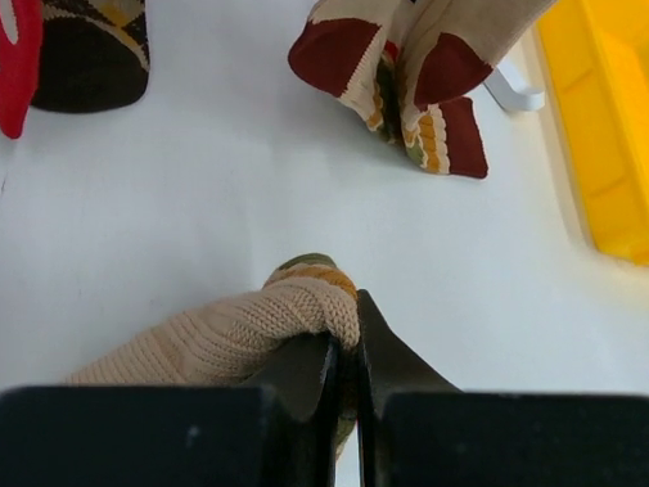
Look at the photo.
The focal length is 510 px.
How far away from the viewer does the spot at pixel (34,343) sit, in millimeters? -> 214 millimeters
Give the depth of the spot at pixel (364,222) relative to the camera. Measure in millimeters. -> 320 millimeters
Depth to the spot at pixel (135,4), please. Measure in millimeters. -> 273 millimeters
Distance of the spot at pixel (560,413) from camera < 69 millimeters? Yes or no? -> yes
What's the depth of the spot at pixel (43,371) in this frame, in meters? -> 0.212 meters
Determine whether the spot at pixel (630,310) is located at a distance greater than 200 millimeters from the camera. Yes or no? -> yes
